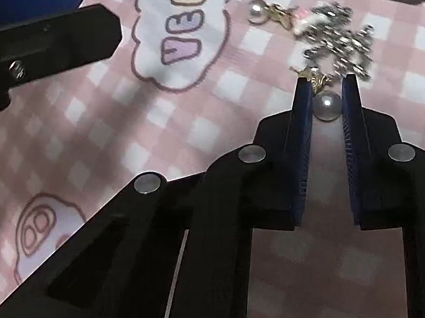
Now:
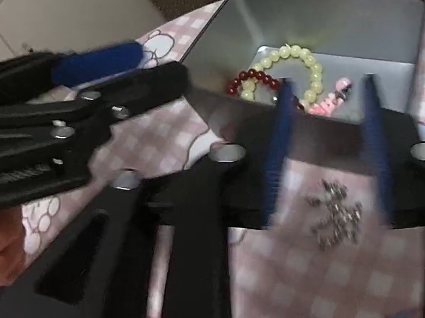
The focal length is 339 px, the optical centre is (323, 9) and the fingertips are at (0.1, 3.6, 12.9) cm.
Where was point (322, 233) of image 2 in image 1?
[316, 66]
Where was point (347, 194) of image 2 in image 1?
[352, 17]
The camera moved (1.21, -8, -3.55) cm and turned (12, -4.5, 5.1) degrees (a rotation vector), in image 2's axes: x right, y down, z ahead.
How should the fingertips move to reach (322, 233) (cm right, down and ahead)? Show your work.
Same point in image 1: (316, 66)
Lens distortion: too large to triangulate
Depth: about 16.7 cm
Right of the camera: about -0.1 cm
Down from the camera: about 13.1 cm
From the fingertips = (right, down, depth) - fingertips = (-0.1, 13.1, 16.7) - (0.1, 3.6, 12.9) = (-0.2, 9.5, 3.8) cm
Between the fingers? no
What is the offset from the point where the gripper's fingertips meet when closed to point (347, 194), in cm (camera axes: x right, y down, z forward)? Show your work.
Same point in image 1: (352, 17)
Lens distortion: too large to triangulate
Depth: about 18.5 cm
Right of the camera: about 1.5 cm
Down from the camera: about 11.4 cm
From the fingertips = (right, down, depth) - fingertips = (1.5, 11.4, 18.5) - (0.1, 3.6, 12.9) = (1.4, 7.8, 5.6) cm
Between the fingers? no
